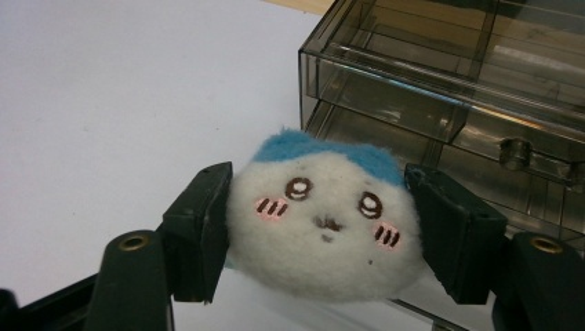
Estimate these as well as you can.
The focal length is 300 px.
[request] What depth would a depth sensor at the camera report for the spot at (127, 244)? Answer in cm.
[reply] 6.3 cm.
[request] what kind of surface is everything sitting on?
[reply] plain white surface
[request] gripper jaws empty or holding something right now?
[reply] holding something
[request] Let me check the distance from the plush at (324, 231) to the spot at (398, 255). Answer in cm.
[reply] 1.9 cm.
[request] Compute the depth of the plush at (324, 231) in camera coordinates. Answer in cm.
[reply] 7.2 cm.
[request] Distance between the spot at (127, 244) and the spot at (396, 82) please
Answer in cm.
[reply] 11.7 cm.
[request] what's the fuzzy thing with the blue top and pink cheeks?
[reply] a plush character head
